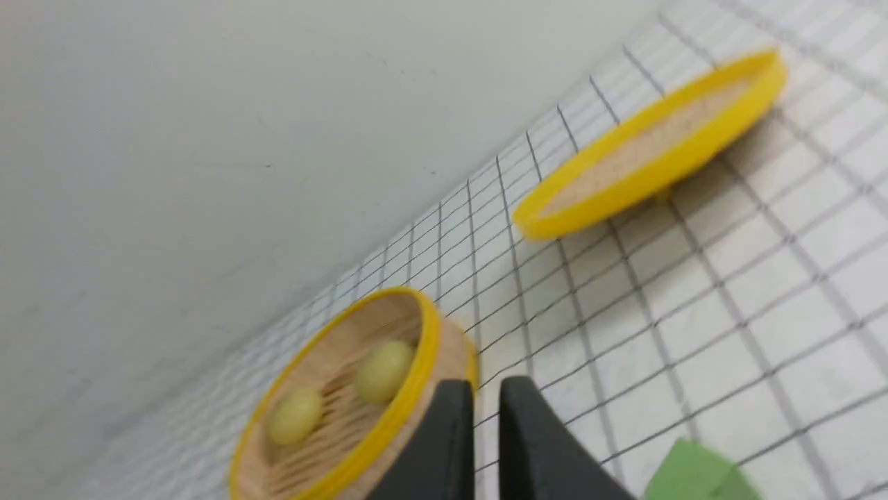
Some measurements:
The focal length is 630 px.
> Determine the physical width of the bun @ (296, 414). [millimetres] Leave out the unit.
57
